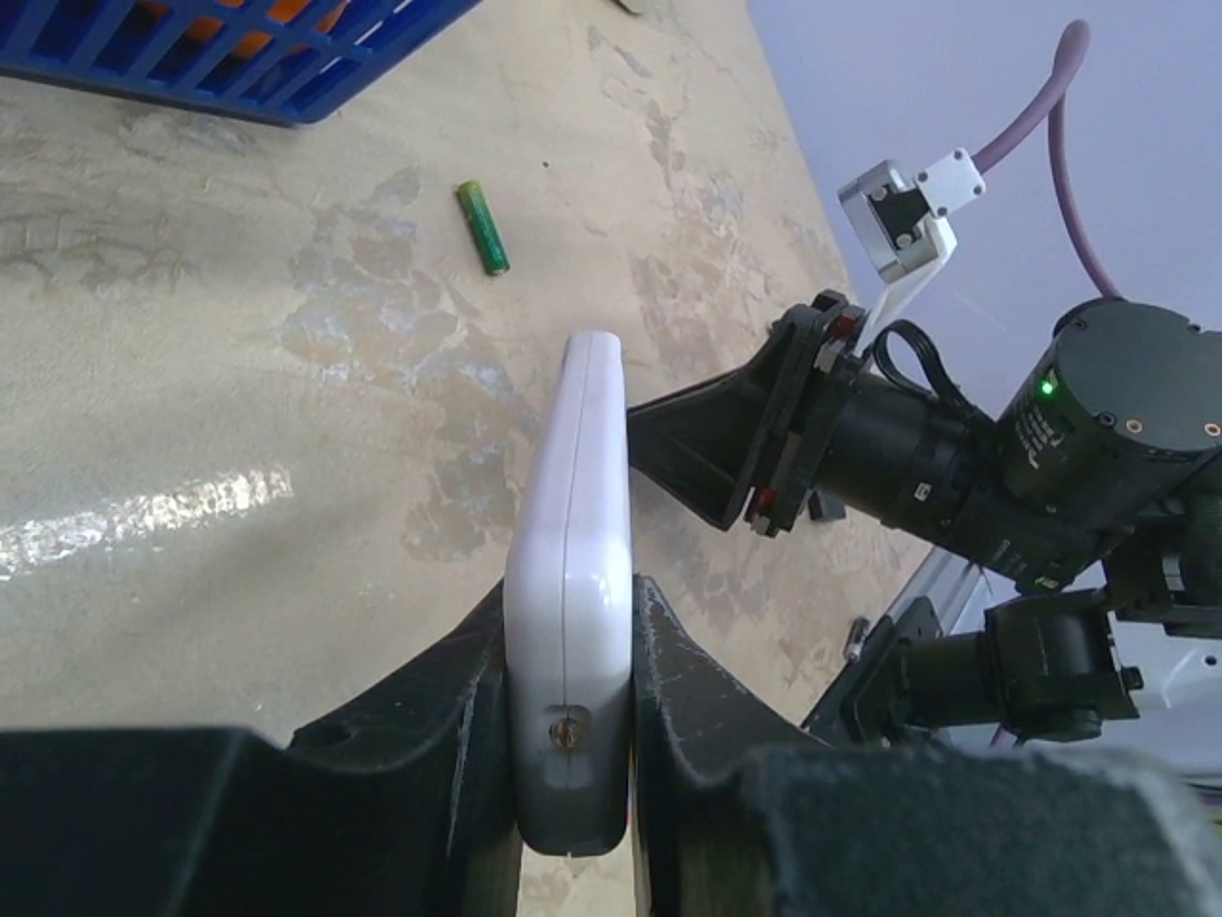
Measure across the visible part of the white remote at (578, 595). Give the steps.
Real size ≈ 1.6 cm
Edge pixels: (503, 595), (631, 595)
Apparent size = 631 − 503 = 128 px
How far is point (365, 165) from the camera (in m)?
0.305
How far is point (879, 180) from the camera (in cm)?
27.3
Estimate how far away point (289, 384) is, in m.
0.252
